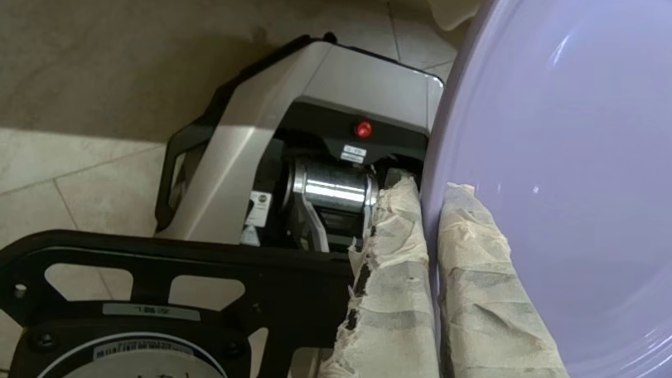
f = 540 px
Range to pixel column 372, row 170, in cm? 99.9
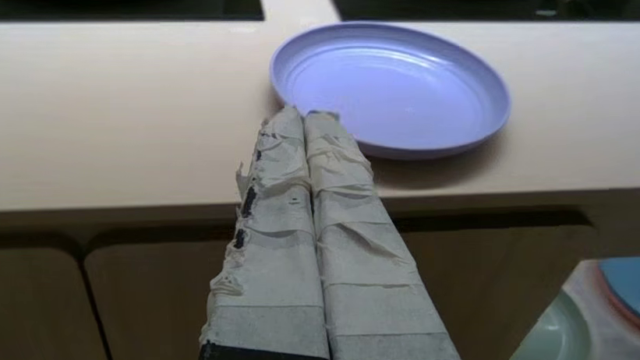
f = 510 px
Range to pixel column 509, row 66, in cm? 52.3
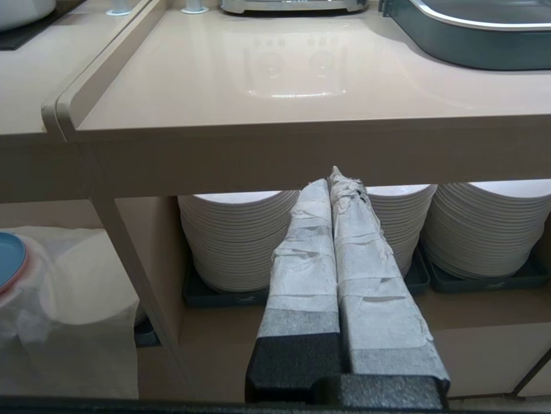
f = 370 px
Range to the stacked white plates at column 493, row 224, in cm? 67.2
